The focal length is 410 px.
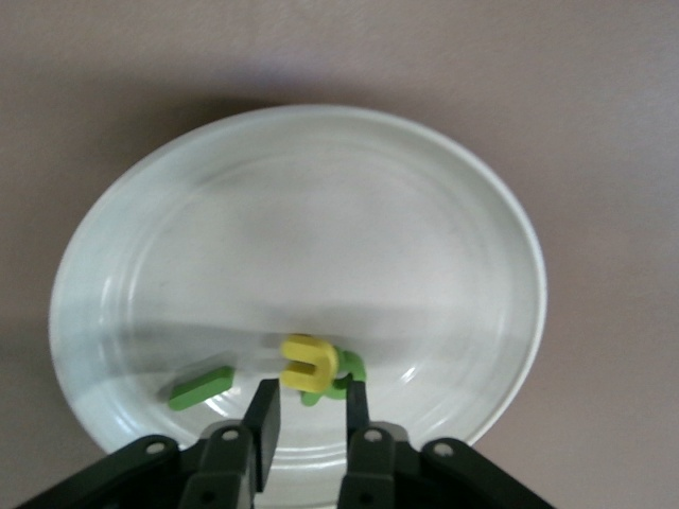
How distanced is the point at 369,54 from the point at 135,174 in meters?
0.092

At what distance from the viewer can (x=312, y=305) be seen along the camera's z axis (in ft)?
0.609

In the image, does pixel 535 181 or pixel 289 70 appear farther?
pixel 535 181

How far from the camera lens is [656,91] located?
0.171m

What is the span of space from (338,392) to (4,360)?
0.493 ft

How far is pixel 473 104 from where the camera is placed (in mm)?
163

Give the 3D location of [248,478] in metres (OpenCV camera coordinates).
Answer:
(-0.025, 0.059, 0.108)

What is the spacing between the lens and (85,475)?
3.93 inches

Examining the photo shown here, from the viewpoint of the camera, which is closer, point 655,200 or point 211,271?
point 211,271

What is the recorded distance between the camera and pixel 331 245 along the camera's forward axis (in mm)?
175

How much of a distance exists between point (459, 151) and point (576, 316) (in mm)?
130

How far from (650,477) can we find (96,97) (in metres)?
0.394

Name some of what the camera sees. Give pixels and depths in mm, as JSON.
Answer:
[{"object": "beige plate", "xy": [508, 244], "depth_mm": 170}]

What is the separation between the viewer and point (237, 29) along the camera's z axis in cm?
14.1

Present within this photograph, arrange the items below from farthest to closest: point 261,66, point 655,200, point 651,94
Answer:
point 655,200 → point 651,94 → point 261,66

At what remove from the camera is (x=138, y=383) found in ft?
0.596

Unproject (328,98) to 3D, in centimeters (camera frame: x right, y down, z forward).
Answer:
(-0.5, -6.0, 15.4)

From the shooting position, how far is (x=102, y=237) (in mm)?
143
